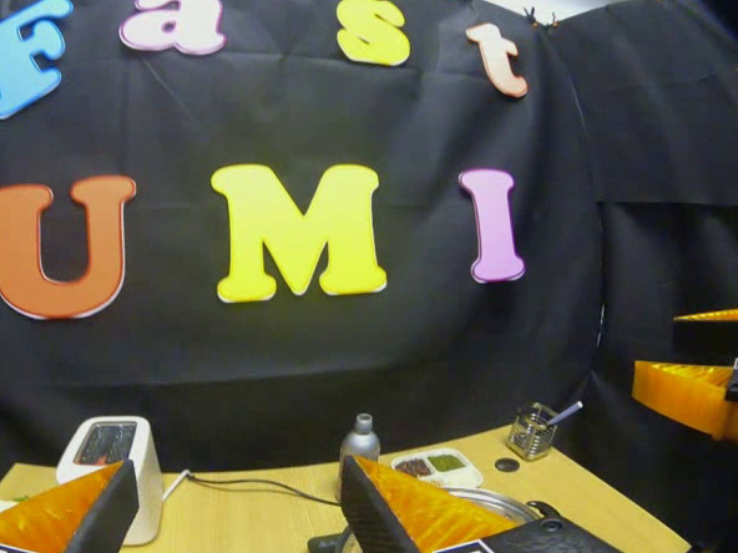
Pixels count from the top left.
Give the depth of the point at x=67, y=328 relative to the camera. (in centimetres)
I'd say 53.2 centimetres.
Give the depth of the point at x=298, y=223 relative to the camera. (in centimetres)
I'd say 70.4 centimetres.
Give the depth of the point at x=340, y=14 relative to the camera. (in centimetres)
I'd say 74.3 centimetres.
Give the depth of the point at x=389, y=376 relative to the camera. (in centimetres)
I'd say 81.1 centimetres.
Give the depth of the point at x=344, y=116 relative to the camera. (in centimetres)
I'd say 75.0 centimetres.
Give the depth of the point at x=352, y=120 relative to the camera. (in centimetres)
I'd say 75.7 centimetres.
